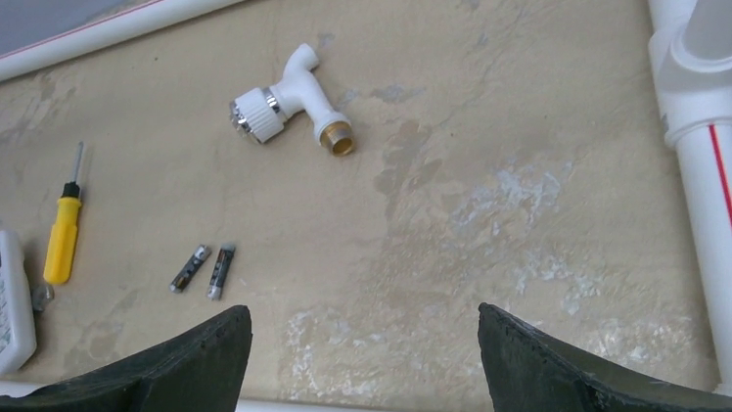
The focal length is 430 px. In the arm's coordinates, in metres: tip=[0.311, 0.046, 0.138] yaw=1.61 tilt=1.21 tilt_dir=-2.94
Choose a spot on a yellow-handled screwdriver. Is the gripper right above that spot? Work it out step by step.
Yellow-handled screwdriver: pixel (65, 229)
Spot straight below the gripper: (441, 351)
Error right in the image ≈ -0.339 m
Error up in the image ≈ 0.119 m
Image right, in the arm's axes = (cos(yaw), sin(yaw)) = (cos(1.61), sin(1.61)) = (-0.039, 0.999)
Image up, in the arm's axes = (-sin(yaw), cos(yaw)) = (-0.999, -0.039)
Move = error right × image right + error up × image up = -0.339 × (-0.039, 0.999) + 0.119 × (-0.999, -0.039) = (-0.106, -0.343) m
New position = tip + move = (0.311, 0.046) + (-0.106, -0.343) = (0.205, -0.297) m
Length of the move = √((-0.106)² + (-0.343)²) = 0.359 m
Lined up (within 0.02 m)? 0.359 ≥ 0.02, so no
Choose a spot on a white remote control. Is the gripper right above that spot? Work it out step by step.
White remote control: pixel (10, 317)
Spot straight below the gripper: (441, 351)
Error right in the image ≈ -0.362 m
Error up in the image ≈ 0.037 m
Image right, in the arm's axes = (cos(yaw), sin(yaw)) = (cos(1.61), sin(1.61)) = (-0.039, 0.999)
Image up, in the arm's axes = (-sin(yaw), cos(yaw)) = (-0.999, -0.039)
Move = error right × image right + error up × image up = -0.362 × (-0.039, 0.999) + 0.037 × (-0.999, -0.039) = (-0.023, -0.363) m
New position = tip + move = (0.311, 0.046) + (-0.023, -0.363) = (0.288, -0.317) m
Length of the move = √((-0.023)² + (-0.363)²) = 0.364 m
Lined up (within 0.02 m)? 0.364 ≥ 0.02, so no
